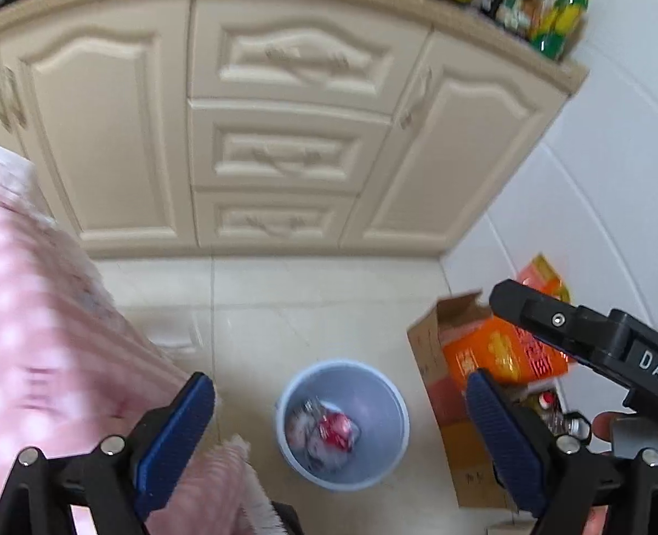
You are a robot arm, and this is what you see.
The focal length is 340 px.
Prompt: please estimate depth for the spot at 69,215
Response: 26.5 in

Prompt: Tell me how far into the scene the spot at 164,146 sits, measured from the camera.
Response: 23.5 in

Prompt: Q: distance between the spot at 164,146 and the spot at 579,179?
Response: 35.8 in

